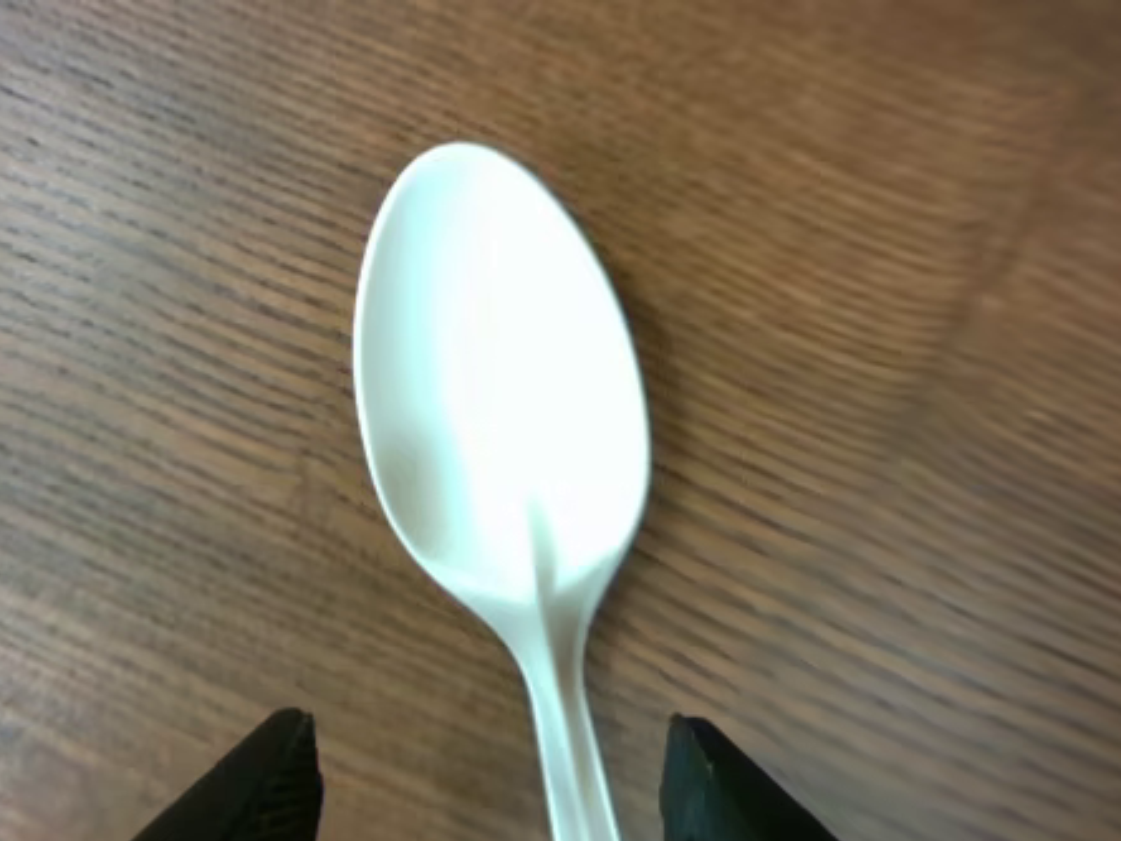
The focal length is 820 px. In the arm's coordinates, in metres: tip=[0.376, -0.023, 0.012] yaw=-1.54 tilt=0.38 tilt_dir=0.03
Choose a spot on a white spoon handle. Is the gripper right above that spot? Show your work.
White spoon handle: at (574, 786)
Spot straight below the gripper: (489, 681)
Error right in the image ≈ 0.013 m
Error up in the image ≈ -0.014 m
Image right, in the arm's axes = (cos(yaw), sin(yaw)) = (cos(-1.54), sin(-1.54)) = (0.031, -1.000)
Image up, in the arm's axes = (-sin(yaw), cos(yaw)) = (1.000, 0.031)
Move = error right * image right + error up * image up = 0.013 * (0.031, -1.000) + (-0.014) * (1.000, 0.031) = (-0.014, -0.013) m
Goal = tip + move = (0.376, -0.023) + (-0.014, -0.013) = (0.362, -0.036) m
Distance to move = sqrt((-0.014)^2 + (-0.013)^2) = 0.019 m
Lined up (within 0.02 m)? 0.019 < 0.02, so yes
